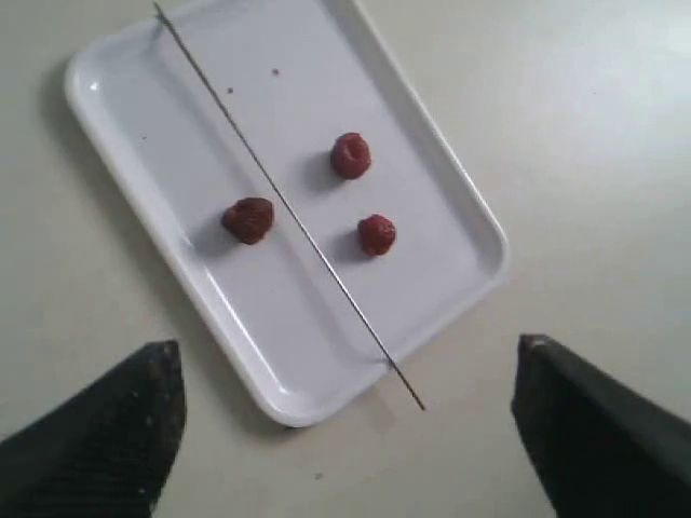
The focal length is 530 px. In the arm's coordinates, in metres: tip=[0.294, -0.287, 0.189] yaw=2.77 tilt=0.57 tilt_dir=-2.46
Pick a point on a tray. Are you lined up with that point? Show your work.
Tray: at (303, 72)
Going straight down, the gripper lands at: (240, 332)
Gap right in the image ≈ 0.038 m
Gap up in the image ≈ 0.167 m
Image right, in the arm's axes = (cos(yaw), sin(yaw)) = (cos(2.77), sin(2.77)) = (-0.932, 0.363)
Image up, in the arm's axes = (-sin(yaw), cos(yaw)) = (-0.363, -0.932)
Move = gap right * image right + gap up * image up = 0.038 * (-0.932, 0.363) + 0.167 * (-0.363, -0.932) = (-0.096, -0.142) m
New position = tip + move = (0.294, -0.287) + (-0.096, -0.142) = (0.198, -0.429) m
Length of the move = sqrt((-0.096)^2 + (-0.142)^2) = 0.171 m
Lined up (within 0.02 m)? 0.171 >= 0.02, so no
